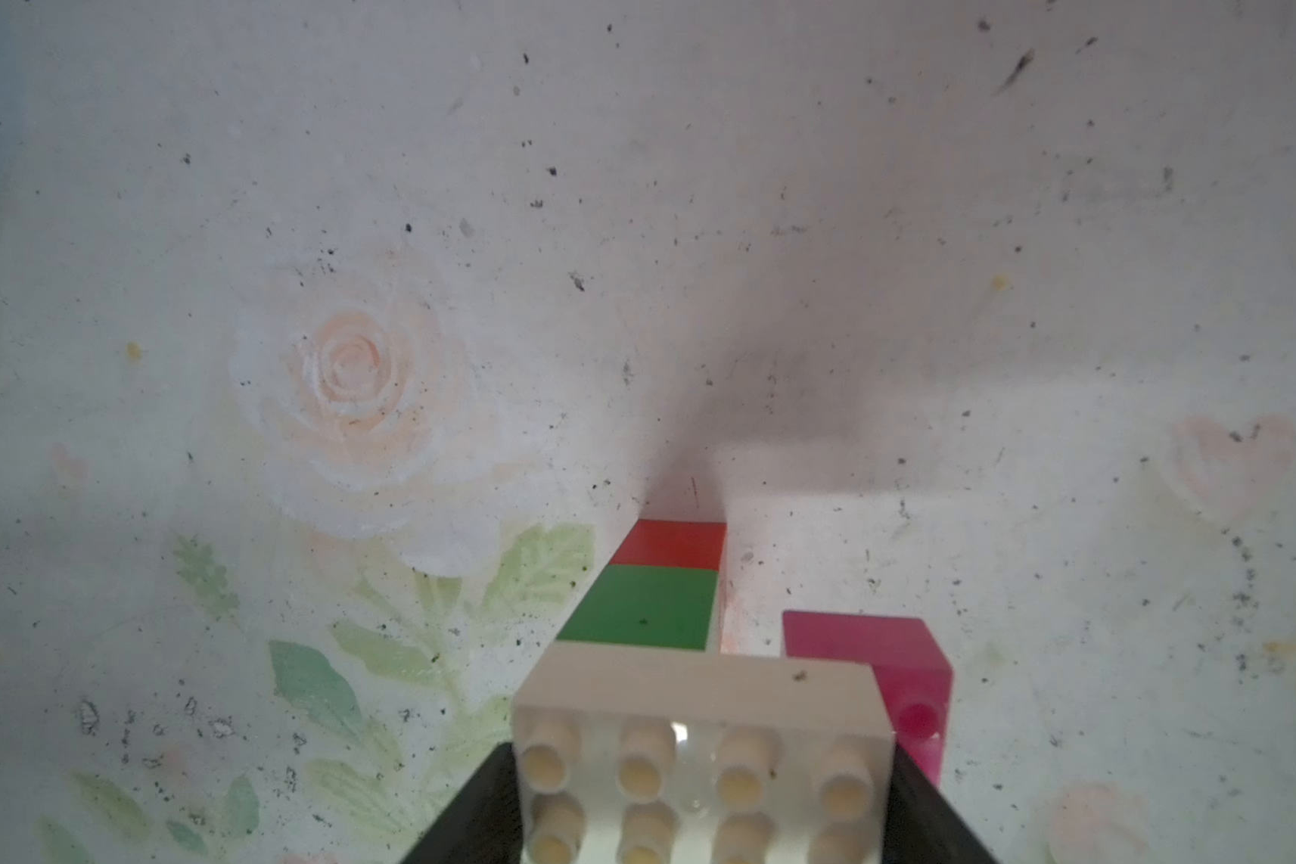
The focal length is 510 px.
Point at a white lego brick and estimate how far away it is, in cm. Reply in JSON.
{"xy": [694, 761], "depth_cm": 8.2}
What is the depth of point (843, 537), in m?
0.172
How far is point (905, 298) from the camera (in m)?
0.154
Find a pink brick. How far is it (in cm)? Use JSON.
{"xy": [916, 713], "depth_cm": 11.6}
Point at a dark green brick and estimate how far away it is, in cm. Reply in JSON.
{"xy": [644, 607], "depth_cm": 12.6}
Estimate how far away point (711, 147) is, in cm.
15.1
